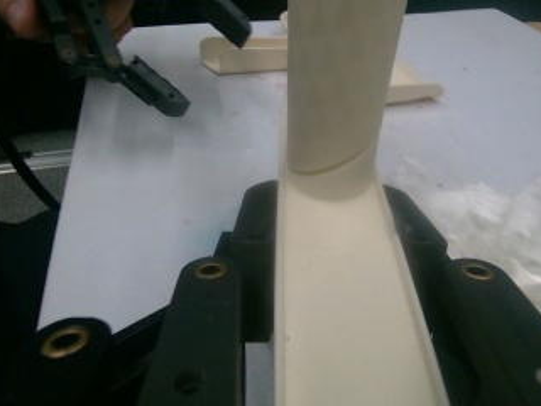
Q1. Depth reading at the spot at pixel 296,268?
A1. 7.9 centimetres

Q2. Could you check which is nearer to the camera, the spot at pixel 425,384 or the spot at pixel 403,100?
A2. the spot at pixel 425,384

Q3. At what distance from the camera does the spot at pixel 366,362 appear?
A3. 6.3 centimetres

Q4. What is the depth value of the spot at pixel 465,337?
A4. 5.9 centimetres

